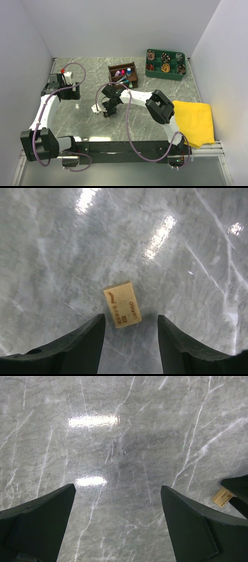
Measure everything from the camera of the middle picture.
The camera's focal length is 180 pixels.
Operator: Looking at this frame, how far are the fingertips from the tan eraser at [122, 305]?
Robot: roughly 1.6 centimeters
